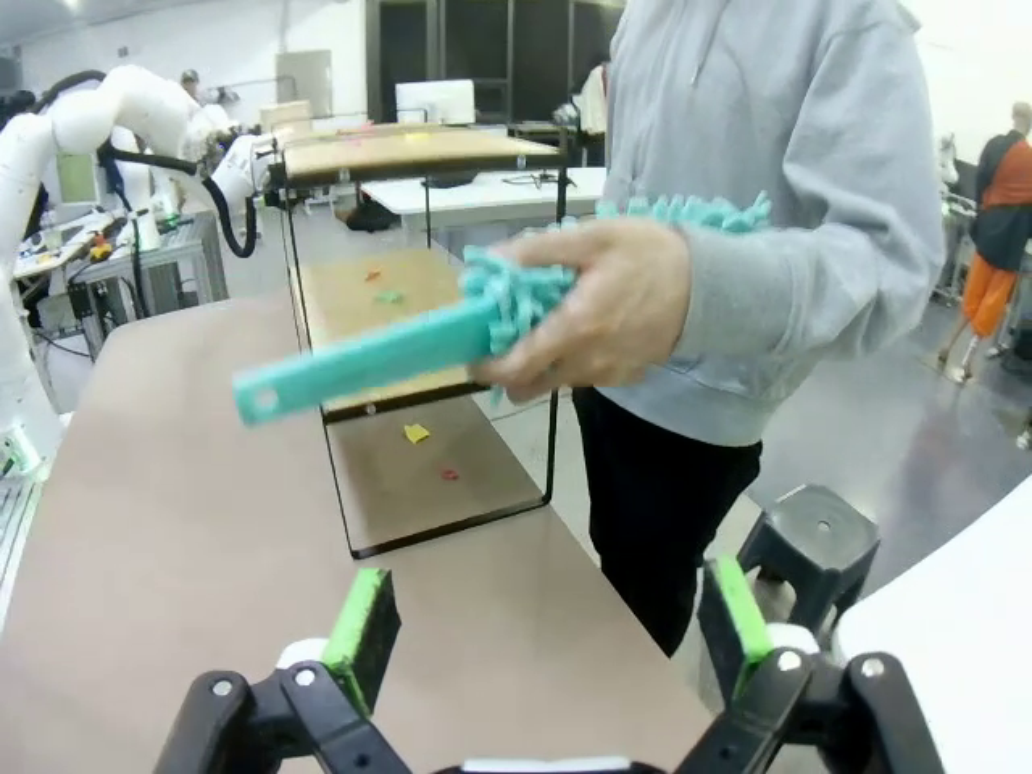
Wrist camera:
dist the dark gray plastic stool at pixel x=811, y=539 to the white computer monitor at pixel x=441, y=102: 4.891 metres
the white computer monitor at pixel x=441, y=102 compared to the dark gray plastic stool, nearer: The dark gray plastic stool
